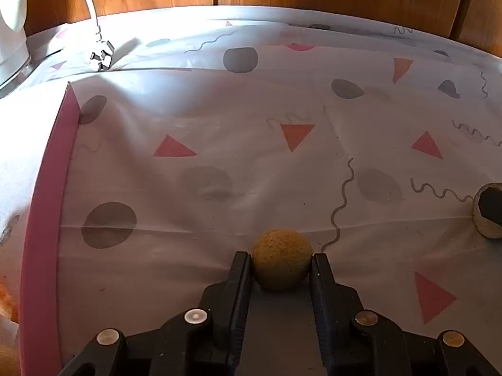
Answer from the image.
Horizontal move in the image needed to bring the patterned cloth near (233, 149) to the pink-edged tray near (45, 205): left.
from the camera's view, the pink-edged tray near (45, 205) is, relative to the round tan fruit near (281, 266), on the left.
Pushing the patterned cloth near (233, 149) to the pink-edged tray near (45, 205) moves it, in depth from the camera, closer
